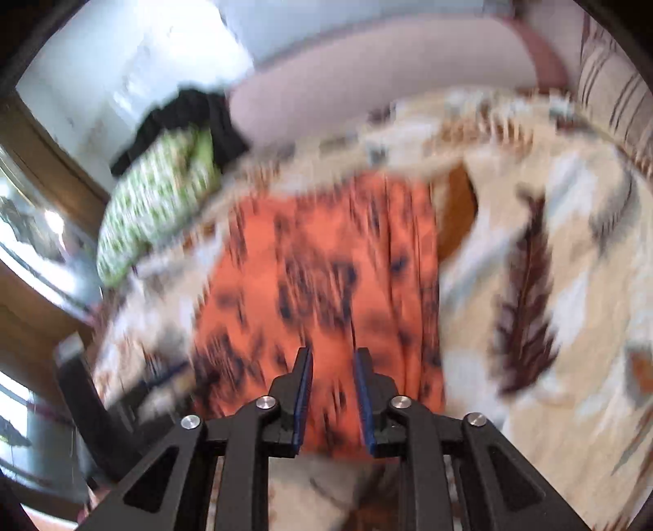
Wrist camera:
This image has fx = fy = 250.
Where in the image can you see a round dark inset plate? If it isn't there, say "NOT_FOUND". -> NOT_FOUND
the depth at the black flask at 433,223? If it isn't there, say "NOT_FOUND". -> NOT_FOUND
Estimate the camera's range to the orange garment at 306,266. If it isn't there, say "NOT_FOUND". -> I'd say 20.9 centimetres.
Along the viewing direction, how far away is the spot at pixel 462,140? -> The depth is 26.2 centimetres.
